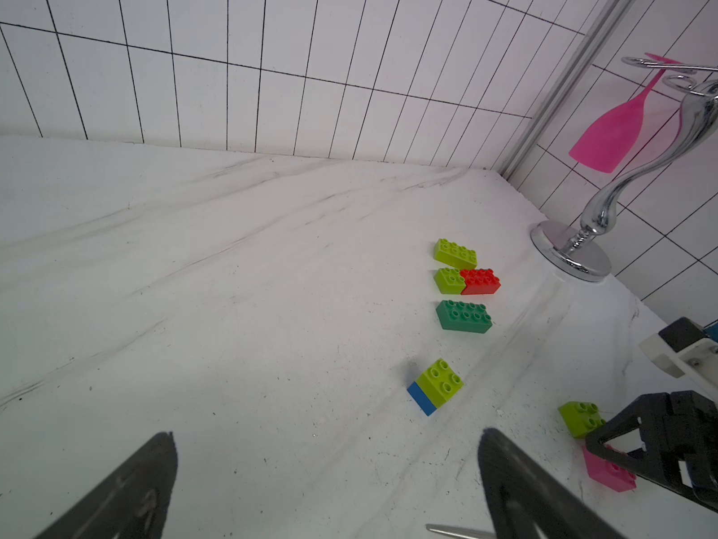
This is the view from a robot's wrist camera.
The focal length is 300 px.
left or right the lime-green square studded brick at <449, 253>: right
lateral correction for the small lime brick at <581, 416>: 28.7 centimeters to the right
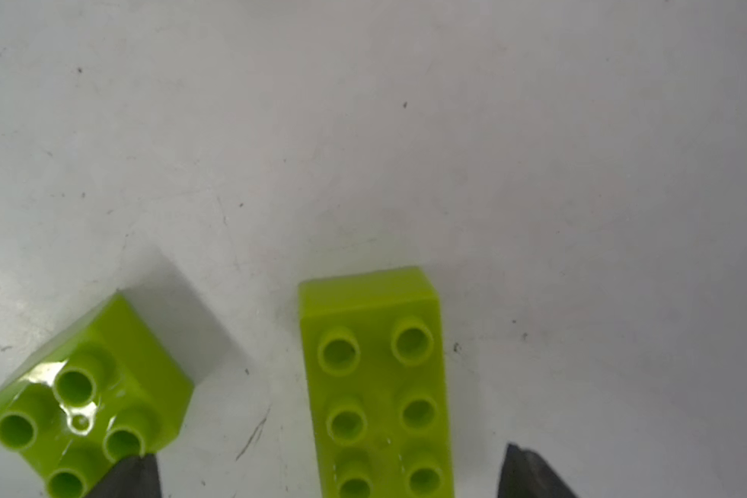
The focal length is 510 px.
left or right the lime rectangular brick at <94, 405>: left
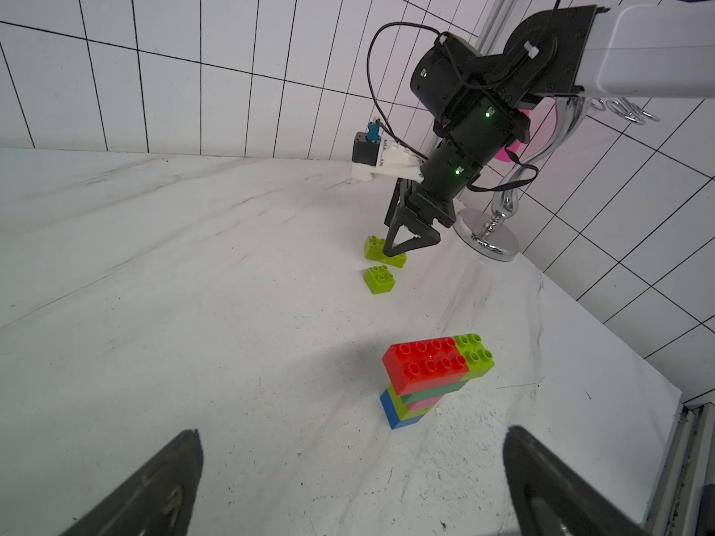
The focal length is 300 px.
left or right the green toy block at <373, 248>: right
